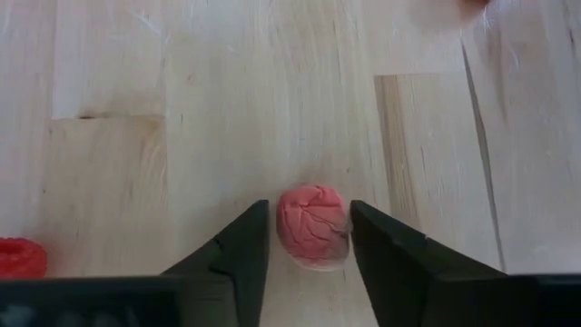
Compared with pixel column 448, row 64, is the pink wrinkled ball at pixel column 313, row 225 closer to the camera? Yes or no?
Yes.
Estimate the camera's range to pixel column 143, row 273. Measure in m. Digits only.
0.109
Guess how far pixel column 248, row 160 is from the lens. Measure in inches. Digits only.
4.7
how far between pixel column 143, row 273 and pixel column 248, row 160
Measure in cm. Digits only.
5.7
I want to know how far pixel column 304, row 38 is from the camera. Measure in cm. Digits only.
13.0
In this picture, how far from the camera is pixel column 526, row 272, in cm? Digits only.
12.1
